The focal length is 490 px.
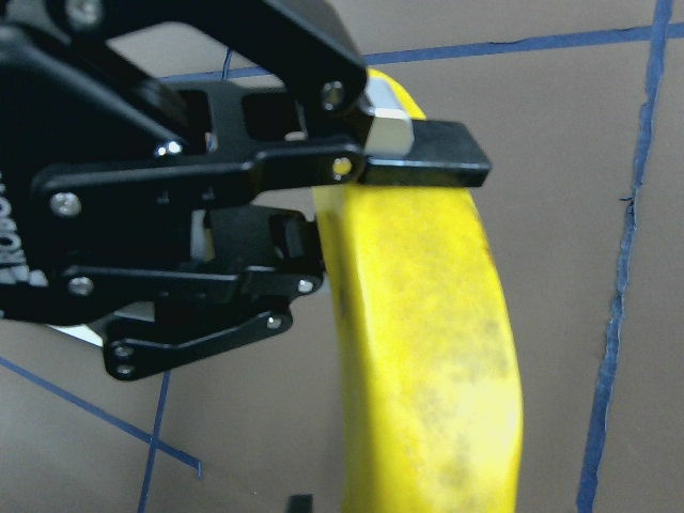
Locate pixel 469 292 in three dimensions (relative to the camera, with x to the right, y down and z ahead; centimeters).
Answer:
(3.0, 0.9, 11.8)

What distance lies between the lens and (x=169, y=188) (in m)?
0.104

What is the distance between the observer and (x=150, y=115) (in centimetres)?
9.8

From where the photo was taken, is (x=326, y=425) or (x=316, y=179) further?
(x=326, y=425)

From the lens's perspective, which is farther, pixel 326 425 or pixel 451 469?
pixel 326 425

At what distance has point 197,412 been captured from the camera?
490 millimetres

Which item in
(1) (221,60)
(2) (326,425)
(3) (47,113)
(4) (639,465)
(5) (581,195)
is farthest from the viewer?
(1) (221,60)

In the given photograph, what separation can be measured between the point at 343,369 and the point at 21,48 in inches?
3.67

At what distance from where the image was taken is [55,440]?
0.608m

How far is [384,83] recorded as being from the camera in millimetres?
128

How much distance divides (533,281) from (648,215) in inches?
3.15

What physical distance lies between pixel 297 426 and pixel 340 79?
1.227 feet

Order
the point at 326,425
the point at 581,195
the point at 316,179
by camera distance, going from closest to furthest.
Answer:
the point at 316,179 → the point at 581,195 → the point at 326,425

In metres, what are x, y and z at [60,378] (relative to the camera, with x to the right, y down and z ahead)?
(-0.354, 0.155, 0.617)

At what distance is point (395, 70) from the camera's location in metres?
0.419

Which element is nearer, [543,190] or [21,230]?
[21,230]

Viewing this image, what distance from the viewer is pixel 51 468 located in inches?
23.80

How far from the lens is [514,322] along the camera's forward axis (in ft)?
1.126

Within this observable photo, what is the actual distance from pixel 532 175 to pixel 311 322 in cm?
21.5

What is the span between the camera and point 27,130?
0.092 m

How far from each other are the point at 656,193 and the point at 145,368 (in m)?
0.310

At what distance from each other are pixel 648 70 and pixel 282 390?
1.207 feet

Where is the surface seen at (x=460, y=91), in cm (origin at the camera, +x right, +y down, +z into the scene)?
(9.1, -12.8, 38.6)
